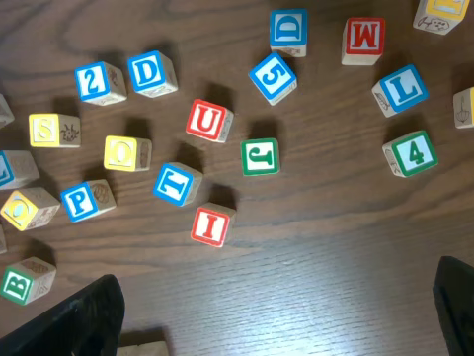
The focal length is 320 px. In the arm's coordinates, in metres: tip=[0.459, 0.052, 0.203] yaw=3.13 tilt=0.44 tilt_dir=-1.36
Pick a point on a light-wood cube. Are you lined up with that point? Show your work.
Light-wood cube: pixel (29, 275)
Where the gripper would land: (292, 213)
Error right in the image ≈ -0.250 m
Error up in the image ≈ -0.062 m
Image right, in the arm's axes = (cos(yaw), sin(yaw)) = (cos(3.13), sin(3.13)) = (-1.000, 0.012)
Image up, in the arm's axes = (-sin(yaw), cos(yaw)) = (-0.012, -1.000)
Move = error right × image right + error up × image up = -0.250 × (-1.000, 0.012) + (-0.062) × (-0.012, -1.000) = (0.251, 0.059) m
Target = tip + move = (0.459, 0.052) + (0.251, 0.059) = (0.710, 0.111) m
Distance to move = √(0.251² + 0.059²) = 0.258 m
Lined up (within 0.02 m)? 0.258 ≥ 0.02, so no
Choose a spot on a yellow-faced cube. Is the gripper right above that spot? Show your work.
Yellow-faced cube: pixel (127, 149)
Where the gripper would land: (292, 213)
Error right in the image ≈ -0.145 m
Error up in the image ≈ 0.057 m
Image right, in the arm's axes = (cos(yaw), sin(yaw)) = (cos(3.13), sin(3.13)) = (-1.000, 0.012)
Image up, in the arm's axes = (-sin(yaw), cos(yaw)) = (-0.012, -1.000)
Move = error right × image right + error up × image up = -0.145 × (-1.000, 0.012) + 0.057 × (-0.012, -1.000) = (0.144, -0.059) m
Target = tip + move = (0.459, 0.052) + (0.144, -0.059) = (0.603, -0.007) m
Distance to move = √(0.144² + (-0.059)²) = 0.156 m
Lined up (within 0.02 m)? 0.156 ≥ 0.02, so no
